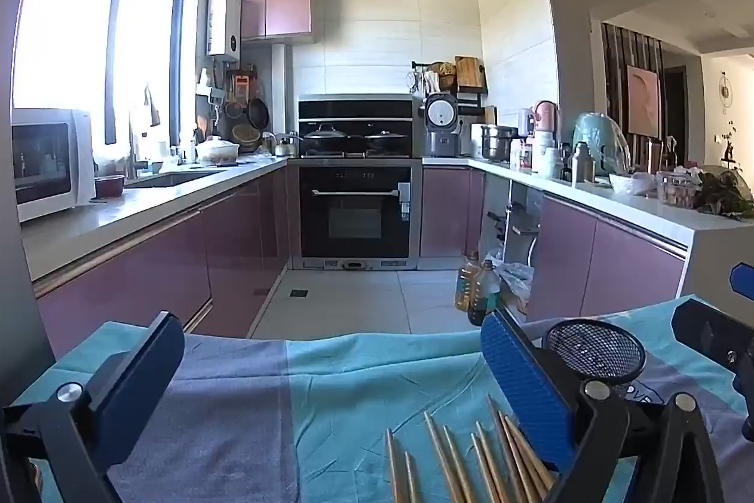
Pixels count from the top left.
If the robot turned its wrist camera as little as possible so that the microwave @ (52, 158) ended up dead centre, would it turn right or left?
=> left
Where should a robot be, left or right of the microwave @ (52, 158), to pull it away from the side edge of the picture it's nearest?
=> right
